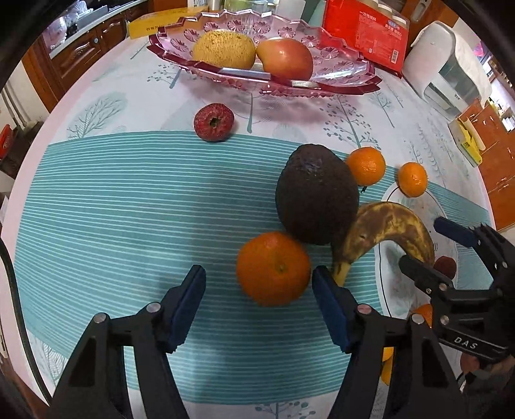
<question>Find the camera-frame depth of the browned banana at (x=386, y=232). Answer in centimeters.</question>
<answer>~13.5cm</answer>
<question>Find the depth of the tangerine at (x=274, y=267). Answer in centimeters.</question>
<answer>~10.3cm</answer>
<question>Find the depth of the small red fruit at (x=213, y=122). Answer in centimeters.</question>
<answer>~14.7cm</answer>
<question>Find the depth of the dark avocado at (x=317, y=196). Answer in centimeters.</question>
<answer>~10.4cm</answer>
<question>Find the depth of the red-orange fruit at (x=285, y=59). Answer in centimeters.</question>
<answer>~15.3cm</answer>
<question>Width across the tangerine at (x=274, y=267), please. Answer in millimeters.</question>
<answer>~43mm</answer>
